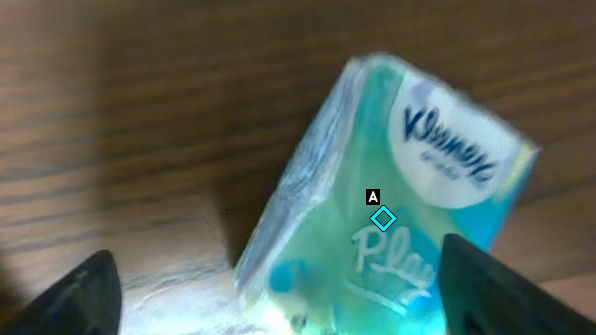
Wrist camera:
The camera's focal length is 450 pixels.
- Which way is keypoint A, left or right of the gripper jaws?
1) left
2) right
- 2) right
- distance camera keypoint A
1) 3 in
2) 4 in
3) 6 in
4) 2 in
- 2) 4 in
